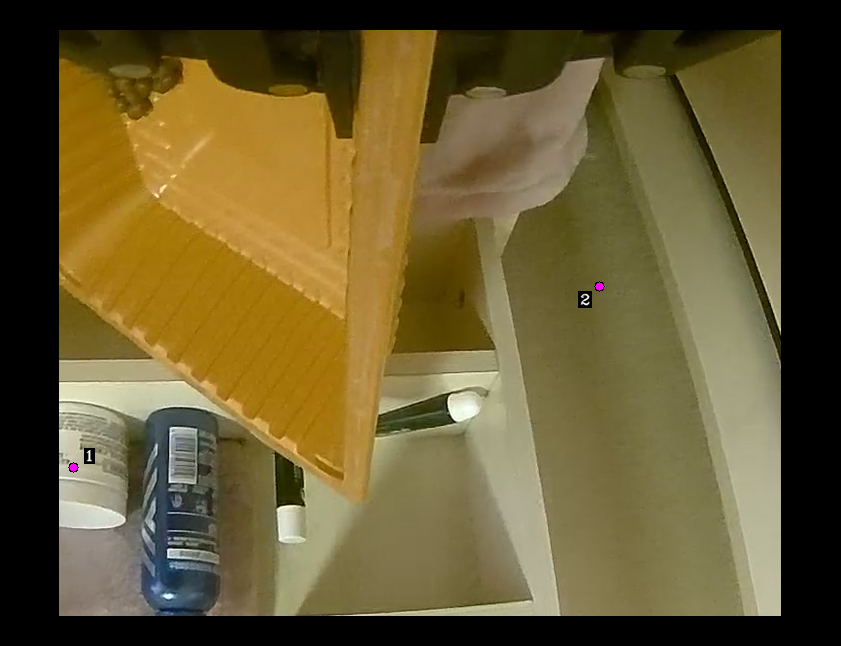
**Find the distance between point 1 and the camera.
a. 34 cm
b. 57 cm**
a

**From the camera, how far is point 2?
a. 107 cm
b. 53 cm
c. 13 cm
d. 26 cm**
b

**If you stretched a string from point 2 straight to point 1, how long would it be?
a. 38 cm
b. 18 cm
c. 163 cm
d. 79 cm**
a

